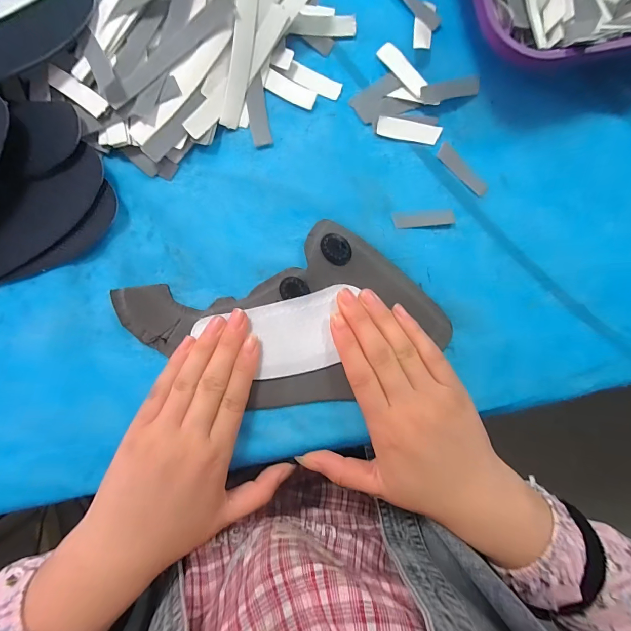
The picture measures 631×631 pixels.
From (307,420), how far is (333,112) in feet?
0.740

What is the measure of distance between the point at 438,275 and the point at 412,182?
72mm

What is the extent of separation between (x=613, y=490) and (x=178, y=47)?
1781 mm

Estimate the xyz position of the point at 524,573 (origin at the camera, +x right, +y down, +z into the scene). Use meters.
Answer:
(0.129, 0.159, 0.207)

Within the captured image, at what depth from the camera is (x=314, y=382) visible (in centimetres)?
24.0

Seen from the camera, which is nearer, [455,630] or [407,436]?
[455,630]

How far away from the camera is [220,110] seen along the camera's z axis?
0.234m

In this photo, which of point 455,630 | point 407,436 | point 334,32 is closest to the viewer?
point 455,630

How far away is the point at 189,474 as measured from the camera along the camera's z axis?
20.5 centimetres

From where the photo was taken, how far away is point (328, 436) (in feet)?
0.800

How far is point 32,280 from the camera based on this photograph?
235mm

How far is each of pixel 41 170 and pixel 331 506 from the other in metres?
0.357

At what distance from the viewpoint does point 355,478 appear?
230 mm

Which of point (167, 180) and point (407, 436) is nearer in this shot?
point (407, 436)

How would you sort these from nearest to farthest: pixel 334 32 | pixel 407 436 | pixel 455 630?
pixel 455 630 → pixel 407 436 → pixel 334 32

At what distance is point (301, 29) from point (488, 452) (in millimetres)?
319

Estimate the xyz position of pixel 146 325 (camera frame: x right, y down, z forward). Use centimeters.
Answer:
(-12.0, 0.7, 23.9)

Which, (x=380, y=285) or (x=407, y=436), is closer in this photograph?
(x=407, y=436)

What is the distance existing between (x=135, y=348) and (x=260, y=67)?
21.7 centimetres

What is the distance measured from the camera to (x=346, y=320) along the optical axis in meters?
0.233

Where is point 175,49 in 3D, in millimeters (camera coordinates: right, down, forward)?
(-93, -177, 223)

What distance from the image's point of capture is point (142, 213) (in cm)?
24.1

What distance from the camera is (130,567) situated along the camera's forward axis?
0.626ft
